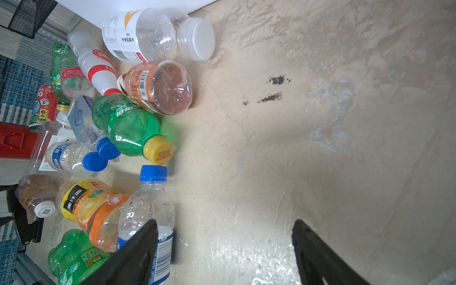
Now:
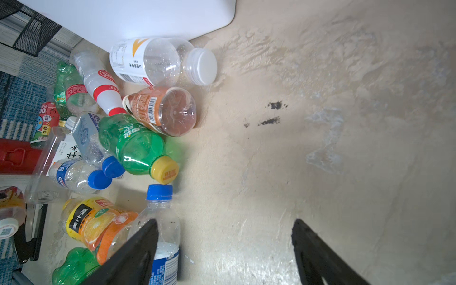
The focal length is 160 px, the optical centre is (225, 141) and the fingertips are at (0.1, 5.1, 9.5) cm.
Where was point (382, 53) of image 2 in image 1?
[402, 15]
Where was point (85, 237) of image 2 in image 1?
[78, 217]
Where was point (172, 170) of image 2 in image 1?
[166, 151]
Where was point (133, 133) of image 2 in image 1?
[125, 112]
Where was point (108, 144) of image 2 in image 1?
[101, 124]
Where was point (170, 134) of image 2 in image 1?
[164, 112]
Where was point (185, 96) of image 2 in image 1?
[180, 71]
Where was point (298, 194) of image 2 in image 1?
[299, 175]
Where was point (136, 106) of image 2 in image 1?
[128, 83]
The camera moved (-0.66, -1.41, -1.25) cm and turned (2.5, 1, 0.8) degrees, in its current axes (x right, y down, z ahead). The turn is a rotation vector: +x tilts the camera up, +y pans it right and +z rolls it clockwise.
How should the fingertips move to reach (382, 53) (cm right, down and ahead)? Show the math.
Same point in image 1: (402, 15)
Lens distortion: small
Without the rotation = (402, 15) rotated by (-2.5, -1, -0.8) degrees = (389, 26)
Disparity in y = 26 - 53 = -27 px
Pixels from centre = 26 - 141 = -115 px
Depth = (focal length * move down - pixels from centre * move ahead) / disparity = (160 * (-1.41) - (-115) * (-1.25)) / (-27) = (-225.6 - 143.75) / (-27) = -369.35 / (-27) = 13.7 cm
Right of the camera ~ 13.5 cm
Down from the camera ~ -7.0 cm
Offset = (right, down, depth) - fingertips = (13.5, -7.0, 13.7) - (0.1, 5.1, 9.5) = (13.4, -12.1, 4.2) cm
If I closed now, would that point be between the fingertips? no
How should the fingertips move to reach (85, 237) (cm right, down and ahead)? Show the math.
Same point in image 1: (78, 217)
Lens distortion: small
Without the rotation = (78, 217) rotated by (-2.5, -1, -0.8) degrees = (71, 229)
Disparity in x = 71 - 85 = -14 px
Pixels from centre = 71 - 225 = -154 px
Depth = (focal length * move right - pixels from centre * move ahead) / disparity = (160 * (-0.66) - (-154) * (-1.25)) / (-14) = (-105.6 - 192.5) / (-14) = -298.1 / (-14) = 21.3 cm
Right of the camera ~ -18.7 cm
Down from the camera ~ 12.0 cm
Offset = (right, down, depth) - fingertips = (-18.7, 12.0, 21.3) - (0.1, 5.1, 9.5) = (-18.8, 6.9, 11.8) cm
If I closed now, would that point be between the fingertips? no
